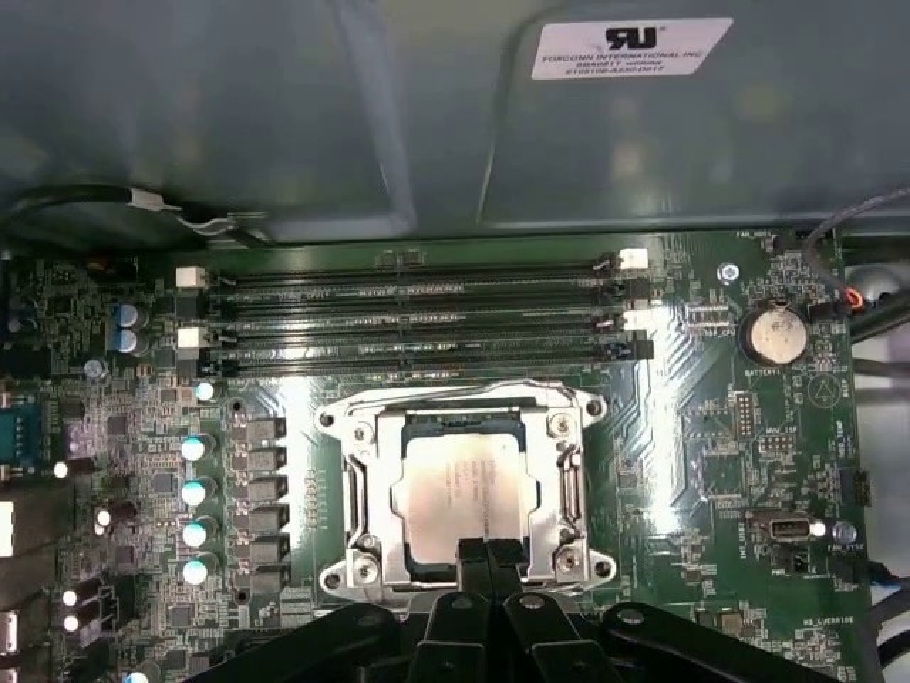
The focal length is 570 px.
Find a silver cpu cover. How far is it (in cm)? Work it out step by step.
Position in the image: (447, 463)
Edge pixels: (345, 499), (582, 484)
Size in the image = √((582 - 345)² + (499 - 484)²) = 237 px
Physical size ≈ 8.1 cm
Distance from the camera = focal length · physical size / size in the image = 570 · 8.1 / 237 = 19.5 cm
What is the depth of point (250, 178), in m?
0.15
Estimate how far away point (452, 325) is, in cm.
20.0
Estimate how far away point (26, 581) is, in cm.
18.1
